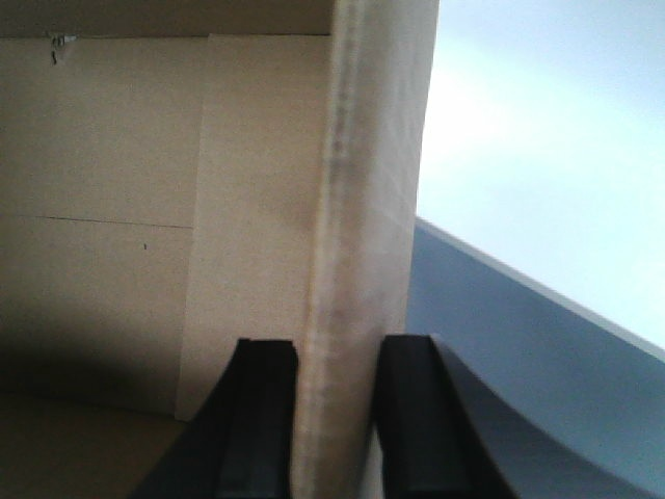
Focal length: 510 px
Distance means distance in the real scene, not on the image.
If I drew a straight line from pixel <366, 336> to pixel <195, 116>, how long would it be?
11.4 inches
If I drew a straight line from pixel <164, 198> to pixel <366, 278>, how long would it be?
11.5 inches
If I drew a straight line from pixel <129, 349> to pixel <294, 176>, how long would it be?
6.5 inches
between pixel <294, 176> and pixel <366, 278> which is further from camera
Pixel <294, 176>
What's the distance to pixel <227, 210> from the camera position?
13.5 inches
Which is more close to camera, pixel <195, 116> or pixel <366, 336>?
Pixel <366, 336>
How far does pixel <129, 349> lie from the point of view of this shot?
14.2 inches
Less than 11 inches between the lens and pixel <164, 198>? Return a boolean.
False
